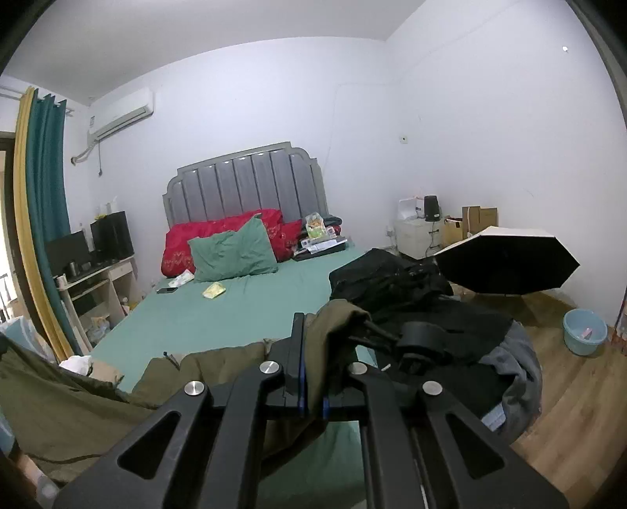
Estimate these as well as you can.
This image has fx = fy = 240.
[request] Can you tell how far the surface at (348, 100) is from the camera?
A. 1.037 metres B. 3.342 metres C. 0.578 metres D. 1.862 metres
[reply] D.
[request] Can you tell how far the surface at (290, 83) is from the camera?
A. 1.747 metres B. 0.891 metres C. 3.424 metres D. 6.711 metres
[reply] A.
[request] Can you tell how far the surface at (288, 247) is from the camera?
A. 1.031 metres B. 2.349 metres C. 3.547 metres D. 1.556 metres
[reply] D.
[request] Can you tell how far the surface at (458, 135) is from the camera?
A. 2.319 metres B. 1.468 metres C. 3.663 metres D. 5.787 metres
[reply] B.
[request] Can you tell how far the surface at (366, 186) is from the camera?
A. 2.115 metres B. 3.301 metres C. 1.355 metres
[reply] A.
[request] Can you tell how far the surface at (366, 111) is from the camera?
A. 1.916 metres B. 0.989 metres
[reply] A.
